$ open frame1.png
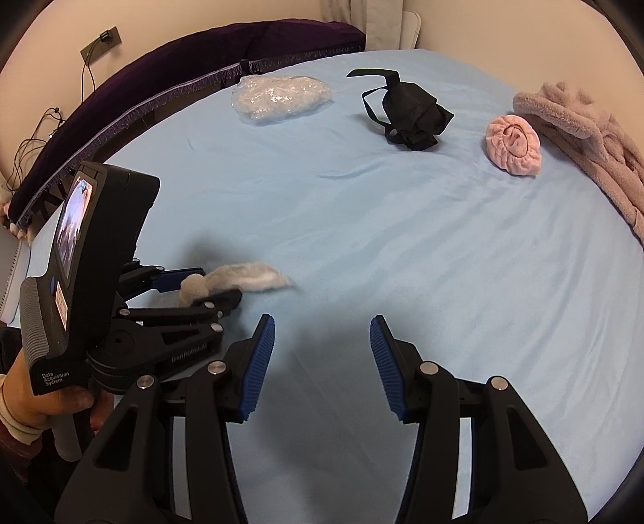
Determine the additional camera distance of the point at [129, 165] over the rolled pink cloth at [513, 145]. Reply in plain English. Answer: Approximately 14.0 cm.
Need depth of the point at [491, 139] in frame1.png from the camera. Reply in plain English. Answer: Its depth is about 23.9 cm.
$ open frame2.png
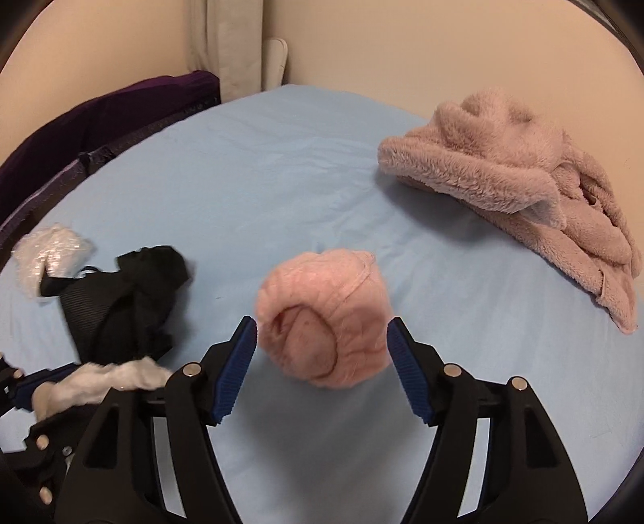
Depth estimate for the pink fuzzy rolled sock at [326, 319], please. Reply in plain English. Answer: It's roughly 11.8 cm from the lens.
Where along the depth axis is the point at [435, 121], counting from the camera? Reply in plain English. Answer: It's roughly 21.0 cm from the lens.
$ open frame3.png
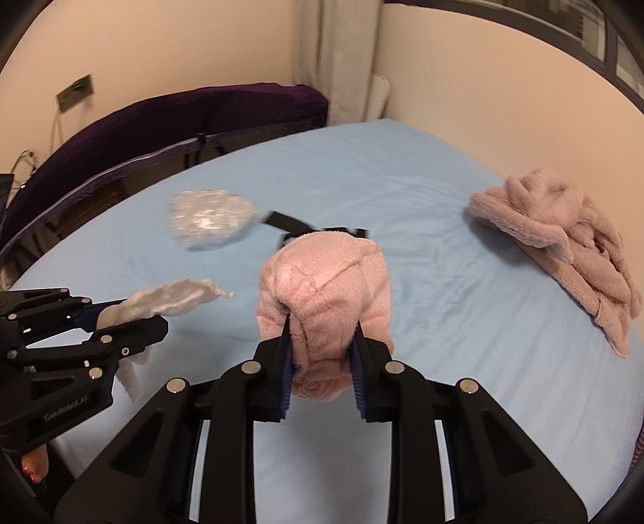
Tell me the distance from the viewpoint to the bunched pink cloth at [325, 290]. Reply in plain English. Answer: The bunched pink cloth at [325, 290] sits about 10.3 cm away.
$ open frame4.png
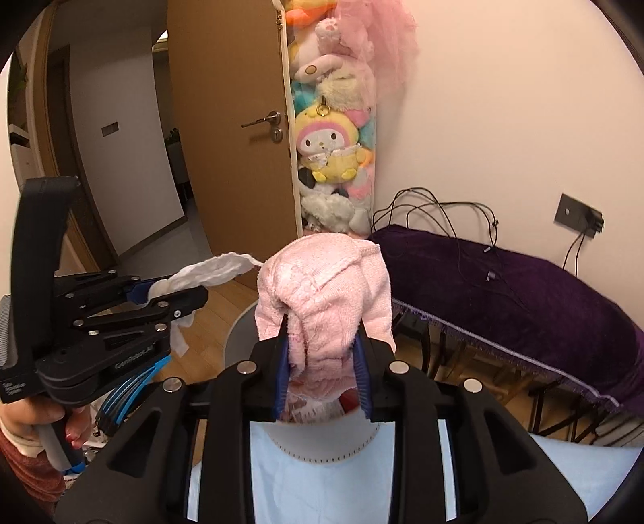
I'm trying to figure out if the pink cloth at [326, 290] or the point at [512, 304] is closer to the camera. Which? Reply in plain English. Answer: That would be the pink cloth at [326, 290].
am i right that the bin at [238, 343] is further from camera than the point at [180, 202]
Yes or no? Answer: No.
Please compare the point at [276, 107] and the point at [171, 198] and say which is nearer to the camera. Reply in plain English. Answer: The nearer one is the point at [276, 107].
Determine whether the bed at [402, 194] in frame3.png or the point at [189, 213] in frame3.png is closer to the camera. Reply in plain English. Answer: The point at [189, 213] in frame3.png sits closer.
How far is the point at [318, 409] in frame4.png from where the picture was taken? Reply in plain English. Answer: 44.4 cm or so.
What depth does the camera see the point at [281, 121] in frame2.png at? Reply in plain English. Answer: Approximately 40.9 cm.
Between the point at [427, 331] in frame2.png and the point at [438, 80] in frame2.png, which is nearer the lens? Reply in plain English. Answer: Closer: the point at [427, 331] in frame2.png
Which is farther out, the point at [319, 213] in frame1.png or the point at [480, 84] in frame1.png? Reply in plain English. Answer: The point at [480, 84] in frame1.png.
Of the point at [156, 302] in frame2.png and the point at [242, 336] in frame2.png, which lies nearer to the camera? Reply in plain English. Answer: It looks like the point at [242, 336] in frame2.png is nearer.
